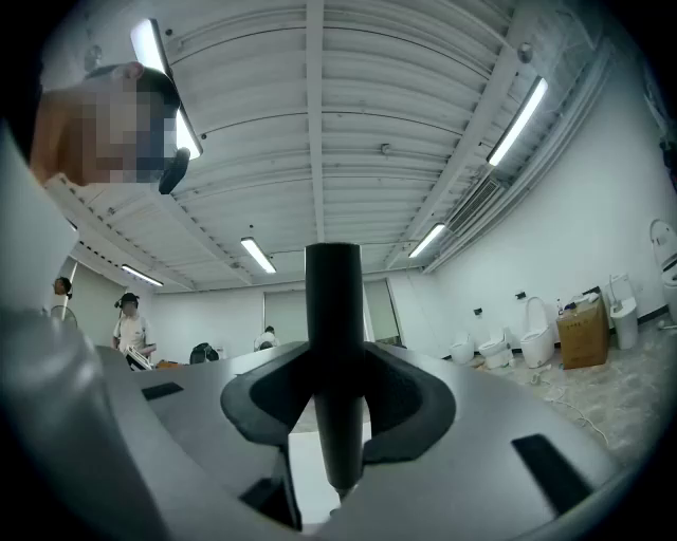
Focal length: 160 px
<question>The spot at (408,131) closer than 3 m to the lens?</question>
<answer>Yes.</answer>
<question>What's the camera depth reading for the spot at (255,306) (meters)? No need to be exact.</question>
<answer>4.0</answer>
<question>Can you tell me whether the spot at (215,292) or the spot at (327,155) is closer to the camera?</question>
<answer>spot at (327,155)</answer>
